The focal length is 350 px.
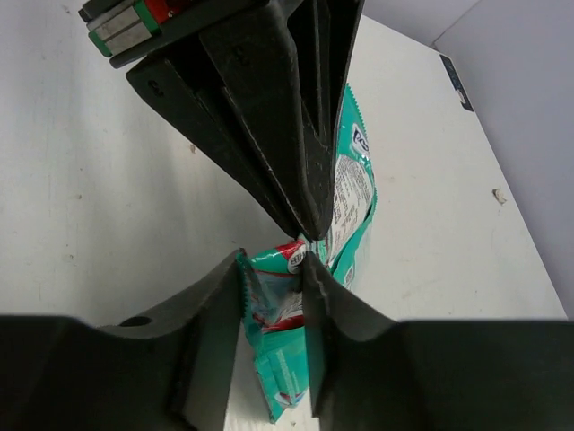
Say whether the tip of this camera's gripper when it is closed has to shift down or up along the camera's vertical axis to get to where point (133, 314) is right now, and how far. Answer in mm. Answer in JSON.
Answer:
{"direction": "down", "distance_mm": 32}

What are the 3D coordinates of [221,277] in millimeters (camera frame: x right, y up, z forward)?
(-20, -18, 108)

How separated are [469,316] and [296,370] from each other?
0.245 m

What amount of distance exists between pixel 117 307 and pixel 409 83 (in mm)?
454

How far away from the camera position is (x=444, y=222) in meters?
0.385

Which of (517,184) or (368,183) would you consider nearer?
(368,183)

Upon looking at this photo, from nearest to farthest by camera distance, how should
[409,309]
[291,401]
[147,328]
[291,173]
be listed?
[147,328] → [291,173] → [291,401] → [409,309]

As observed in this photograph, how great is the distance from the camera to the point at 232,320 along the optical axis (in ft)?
0.386

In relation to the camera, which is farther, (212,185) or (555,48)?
(555,48)

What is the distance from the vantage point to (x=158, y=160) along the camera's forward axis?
223 mm

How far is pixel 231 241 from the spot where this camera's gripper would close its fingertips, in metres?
0.085

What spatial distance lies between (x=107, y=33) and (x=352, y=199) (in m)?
0.127

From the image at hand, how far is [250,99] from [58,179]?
0.146m

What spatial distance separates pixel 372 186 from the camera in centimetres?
20.8

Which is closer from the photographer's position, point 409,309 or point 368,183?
point 368,183

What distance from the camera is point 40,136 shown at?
18.9 cm

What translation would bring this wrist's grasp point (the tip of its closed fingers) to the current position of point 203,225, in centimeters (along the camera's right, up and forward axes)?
(-4.7, 1.3, 7.3)

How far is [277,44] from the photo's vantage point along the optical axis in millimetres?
78

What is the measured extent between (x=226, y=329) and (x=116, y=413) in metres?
0.061

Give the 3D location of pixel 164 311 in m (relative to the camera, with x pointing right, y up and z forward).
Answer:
(-0.029, -0.021, 0.083)

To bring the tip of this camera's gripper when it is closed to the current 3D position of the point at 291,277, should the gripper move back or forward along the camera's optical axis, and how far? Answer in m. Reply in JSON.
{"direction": "back", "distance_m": 0.019}

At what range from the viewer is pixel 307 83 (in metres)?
0.109

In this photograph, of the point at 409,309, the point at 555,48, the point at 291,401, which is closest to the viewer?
the point at 291,401

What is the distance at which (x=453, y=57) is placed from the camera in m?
0.602

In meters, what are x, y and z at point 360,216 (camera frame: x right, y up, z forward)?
(0.040, 0.002, 0.191)

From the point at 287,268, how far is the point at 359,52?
38.5 centimetres

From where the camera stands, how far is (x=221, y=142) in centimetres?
11.1
